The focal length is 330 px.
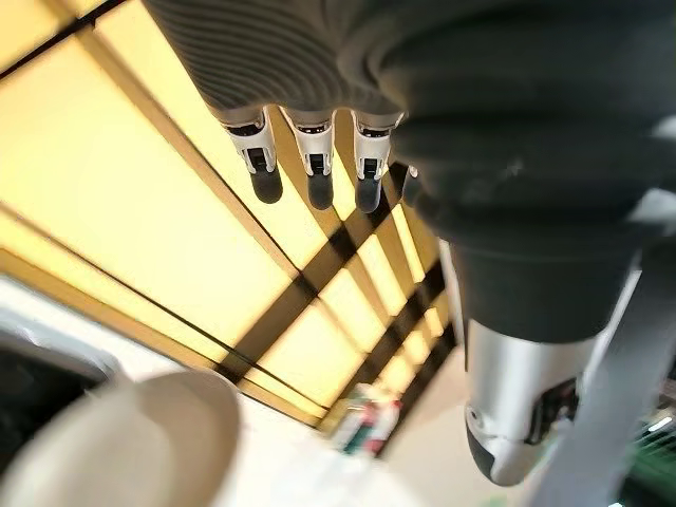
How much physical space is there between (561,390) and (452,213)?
47 mm

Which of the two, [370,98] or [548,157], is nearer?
[548,157]

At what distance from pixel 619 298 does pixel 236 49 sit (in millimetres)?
92

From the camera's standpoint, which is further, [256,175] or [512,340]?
[256,175]

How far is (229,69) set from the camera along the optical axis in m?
0.076

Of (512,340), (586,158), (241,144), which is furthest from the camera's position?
(241,144)

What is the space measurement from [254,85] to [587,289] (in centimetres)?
8.4

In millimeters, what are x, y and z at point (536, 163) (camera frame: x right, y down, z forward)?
(29, -17, 51)

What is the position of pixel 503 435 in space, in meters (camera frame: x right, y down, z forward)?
(0.040, 0.041, 0.083)

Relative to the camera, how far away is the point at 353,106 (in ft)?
0.277

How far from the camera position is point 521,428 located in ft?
0.264

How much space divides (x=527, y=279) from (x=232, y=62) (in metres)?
0.077

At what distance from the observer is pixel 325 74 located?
7.2cm

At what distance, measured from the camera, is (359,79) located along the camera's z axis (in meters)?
0.063

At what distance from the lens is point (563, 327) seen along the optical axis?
64mm

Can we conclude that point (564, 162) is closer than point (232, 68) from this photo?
Yes

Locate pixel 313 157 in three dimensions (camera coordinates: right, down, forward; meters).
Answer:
(-0.016, -0.058, 0.166)

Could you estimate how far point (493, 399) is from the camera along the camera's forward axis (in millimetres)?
81

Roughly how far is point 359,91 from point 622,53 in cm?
5.1

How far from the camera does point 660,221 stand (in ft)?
0.170

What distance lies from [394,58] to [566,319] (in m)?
0.056

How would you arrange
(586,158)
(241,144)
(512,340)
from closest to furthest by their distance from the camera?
1. (586,158)
2. (512,340)
3. (241,144)

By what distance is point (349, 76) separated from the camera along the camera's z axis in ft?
0.213
